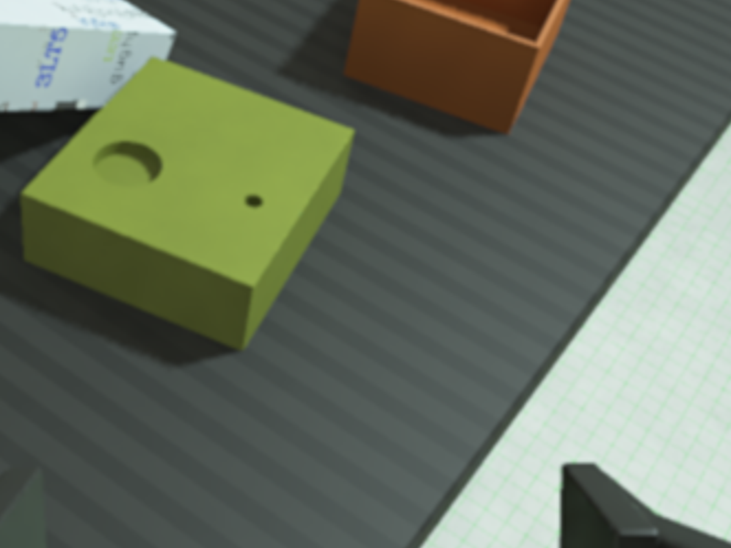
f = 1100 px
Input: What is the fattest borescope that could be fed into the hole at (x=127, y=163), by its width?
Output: 3.2 centimeters
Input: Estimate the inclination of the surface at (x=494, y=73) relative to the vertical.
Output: 0°
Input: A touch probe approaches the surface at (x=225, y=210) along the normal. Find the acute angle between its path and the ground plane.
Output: 90°
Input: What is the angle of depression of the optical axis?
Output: 44°
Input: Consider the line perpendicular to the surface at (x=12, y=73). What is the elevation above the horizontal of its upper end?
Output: 0°
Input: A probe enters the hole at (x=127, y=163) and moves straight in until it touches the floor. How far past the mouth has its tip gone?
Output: 0.8 centimeters
